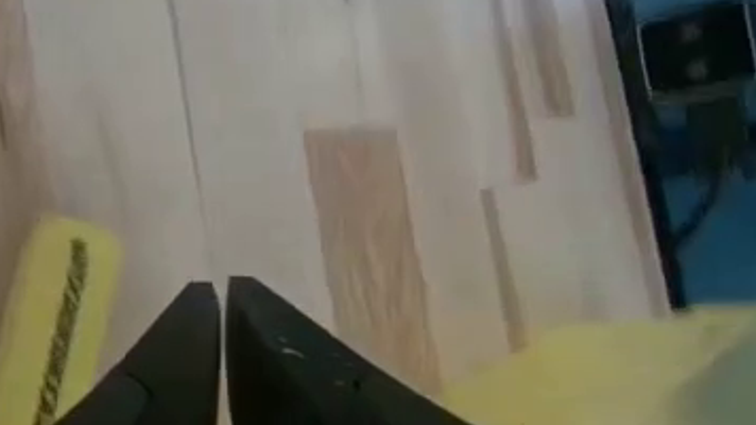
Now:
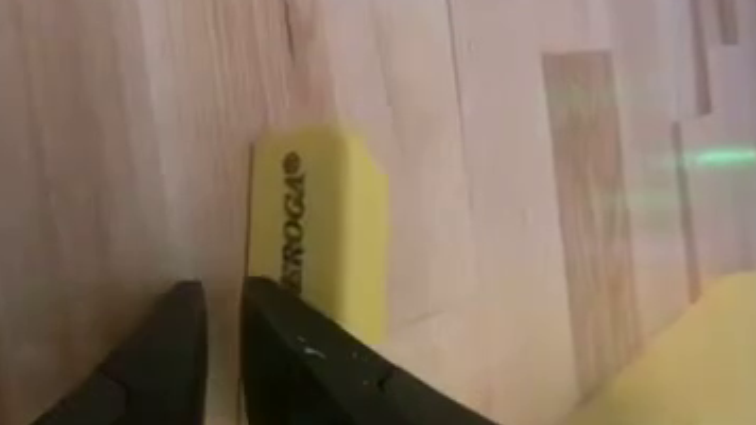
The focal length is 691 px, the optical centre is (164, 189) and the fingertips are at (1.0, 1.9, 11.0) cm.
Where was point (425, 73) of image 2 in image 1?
[161, 153]
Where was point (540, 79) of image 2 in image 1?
[302, 154]
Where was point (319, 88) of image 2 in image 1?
[38, 169]
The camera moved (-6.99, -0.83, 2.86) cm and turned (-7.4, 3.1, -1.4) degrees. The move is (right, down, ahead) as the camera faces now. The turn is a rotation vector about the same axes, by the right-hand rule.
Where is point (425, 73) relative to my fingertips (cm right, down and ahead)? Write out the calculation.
In image 1: (161, 153)
Lens distortion: small
Without the rotation = (161, 153) rotated by (7.4, -3.1, 1.4) degrees = (125, 62)
Shift in x = 125 − 425 = -300 px
Pixels from centre = 125 − 164 = -39 px
Depth = (focal length × move right − pixels from centre × move ahead) ÷ shift = (691 × (-6.99) − (-39) × 2.86) ÷ (-300) = (-4830.09 − (-111.54)) ÷ (-300) = -4718.55 ÷ (-300) = 15.7 cm
Right of the camera = (x − centre x) × depth ÷ focal length = (425 − 164) × 15.7 ÷ 691 = 5.9 cm
Down from the camera = (y − centre y) × depth ÷ focal length = (73 − 189) × 15.7 ÷ 691 = -2.6 cm
From the fingertips = (right, down, depth) − fingertips = (5.9, -2.6, 15.7) − (1.0, 1.9, 11.0) = (4.9, -4.5, 4.7) cm
Between the fingers? no
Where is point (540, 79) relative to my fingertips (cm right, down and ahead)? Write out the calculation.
In image 1: (302, 154)
Lens distortion: small
Without the rotation = (302, 154) rotated by (7.4, -3.1, 1.4) degrees = (267, 67)
Shift in x = 267 − 540 = -273 px
Pixels from centre = 267 − 164 = 103 px
Depth = (focal length × move right − pixels from centre × move ahead) ÷ shift = (691 × (-6.99) − 103 × 2.86) ÷ (-273) = (-4830.09 − 294.58) ÷ (-273) = -5124.67 ÷ (-273) = 18.8 cm
Right of the camera = (x − centre x) × depth ÷ focal length = (540 − 164) × 18.8 ÷ 691 = 10.2 cm
Down from the camera = (y − centre y) × depth ÷ focal length = (79 − 189) × 18.8 ÷ 691 = -3.0 cm
From the fingertips = (right, down, depth) − fingertips = (10.2, -3.0, 18.8) − (1.0, 1.9, 11.0) = (9.2, -4.9, 7.8) cm
Between the fingers? no
